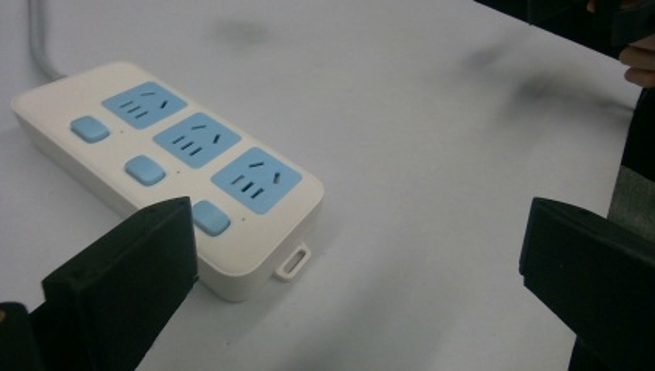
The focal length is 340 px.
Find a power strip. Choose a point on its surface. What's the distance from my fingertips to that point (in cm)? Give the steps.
Where the fingertips would meet: pixel (356, 208), depth ~ 11.4 cm
Power strip: pixel (169, 169), depth ~ 16.6 cm
Forward = object depth - fingertip depth = 16.6 - 11.4 = 5.2 cm
Right of the fingertips ~ -8.8 cm
Down from the fingertips ~ -1.6 cm
Distance = sqrt(forward**2 + right**2 + down**2) = sqrt(5.2**2 + (-8.8)**2 + (-1.6)**2) = 10.3 cm
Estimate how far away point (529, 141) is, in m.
0.291
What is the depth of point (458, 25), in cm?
43.6
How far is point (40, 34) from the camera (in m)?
0.263
